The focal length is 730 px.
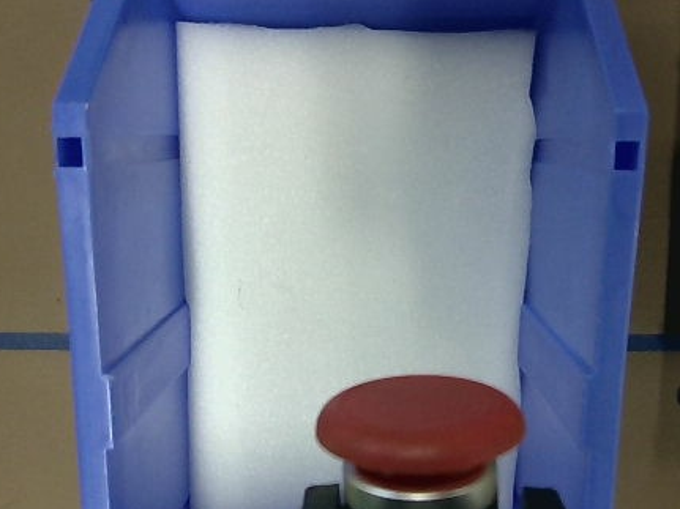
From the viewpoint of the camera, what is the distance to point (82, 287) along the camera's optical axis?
10.35 inches

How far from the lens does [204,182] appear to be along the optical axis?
0.36 m

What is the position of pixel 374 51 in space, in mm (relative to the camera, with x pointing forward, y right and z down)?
(348, 17, -96)

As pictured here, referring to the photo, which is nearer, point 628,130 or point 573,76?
point 628,130

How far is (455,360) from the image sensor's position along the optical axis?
0.37 meters

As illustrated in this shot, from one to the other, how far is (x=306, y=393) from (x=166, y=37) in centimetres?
18.5

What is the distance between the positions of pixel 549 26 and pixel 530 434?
0.629 feet

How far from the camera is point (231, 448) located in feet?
1.25

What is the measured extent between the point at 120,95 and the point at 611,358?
208 millimetres

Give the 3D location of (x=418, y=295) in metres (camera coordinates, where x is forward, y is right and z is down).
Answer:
(0.366, 0.040, 0.021)

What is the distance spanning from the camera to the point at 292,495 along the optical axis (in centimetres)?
38.5

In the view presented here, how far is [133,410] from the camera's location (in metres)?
0.30

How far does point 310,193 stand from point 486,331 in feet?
0.37

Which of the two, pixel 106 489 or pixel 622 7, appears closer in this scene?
pixel 106 489

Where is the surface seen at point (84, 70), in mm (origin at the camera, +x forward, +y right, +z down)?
(263, -89, -65)

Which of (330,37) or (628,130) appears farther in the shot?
(330,37)

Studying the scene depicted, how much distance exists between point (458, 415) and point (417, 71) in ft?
0.77

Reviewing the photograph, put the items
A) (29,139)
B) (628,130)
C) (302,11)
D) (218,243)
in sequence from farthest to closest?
(29,139), (218,243), (302,11), (628,130)

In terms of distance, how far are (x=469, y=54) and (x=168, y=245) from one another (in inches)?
6.60

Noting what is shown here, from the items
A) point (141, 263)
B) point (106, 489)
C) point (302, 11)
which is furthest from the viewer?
point (302, 11)

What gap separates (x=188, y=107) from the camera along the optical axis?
0.35 meters

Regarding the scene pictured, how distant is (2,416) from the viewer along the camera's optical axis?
0.42 m

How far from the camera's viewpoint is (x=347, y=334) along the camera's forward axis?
0.37 m
